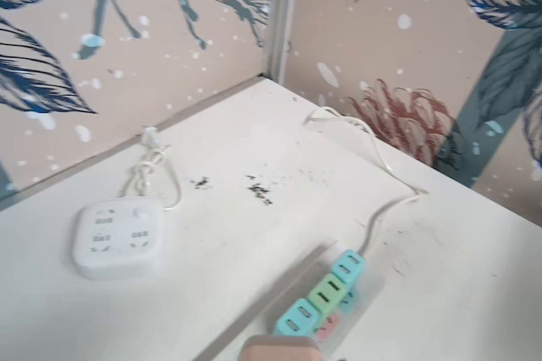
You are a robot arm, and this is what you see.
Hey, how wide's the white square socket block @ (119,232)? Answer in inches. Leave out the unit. 3.9
